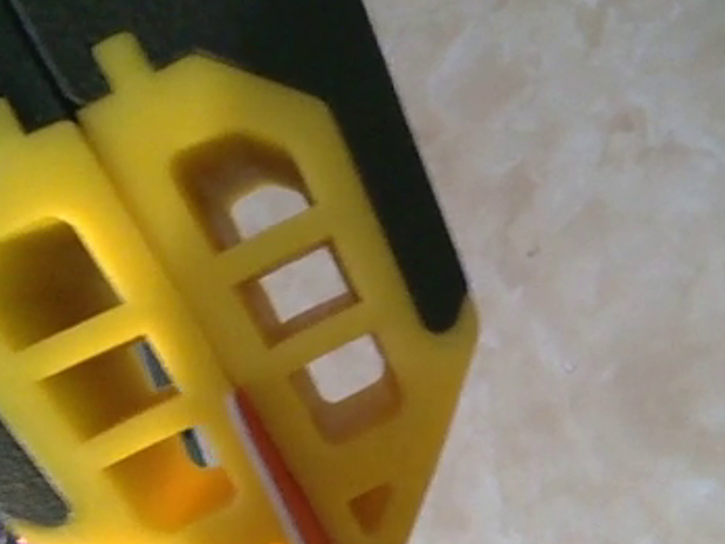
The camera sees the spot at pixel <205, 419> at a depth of 79 mm.
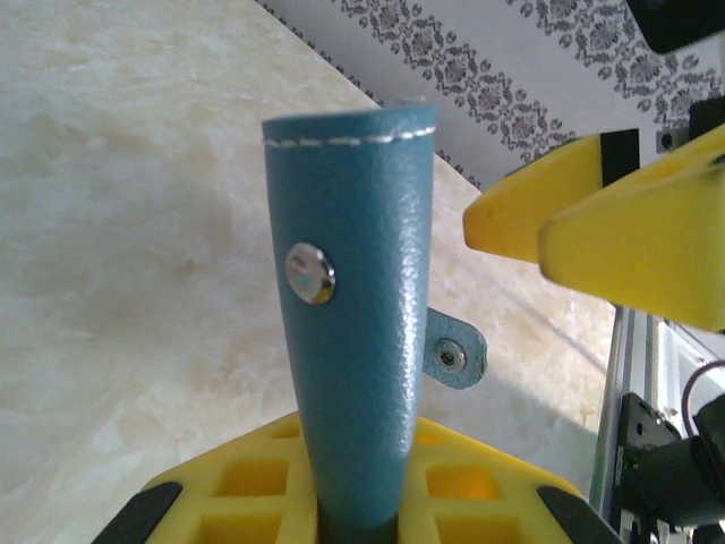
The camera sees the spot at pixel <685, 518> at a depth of 351 mm.
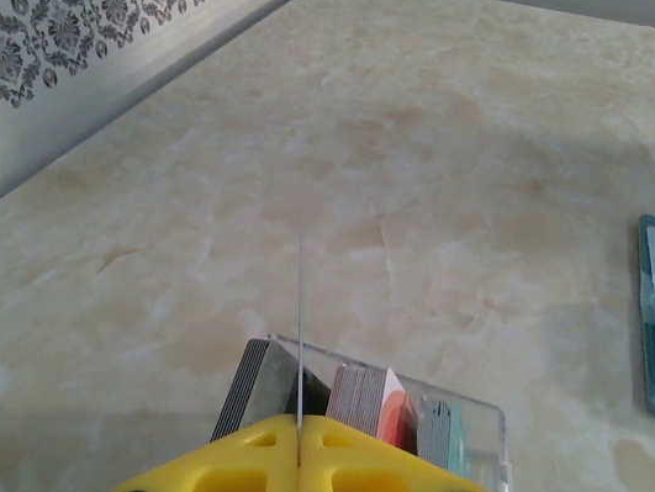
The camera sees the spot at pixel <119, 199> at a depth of 344 mm.
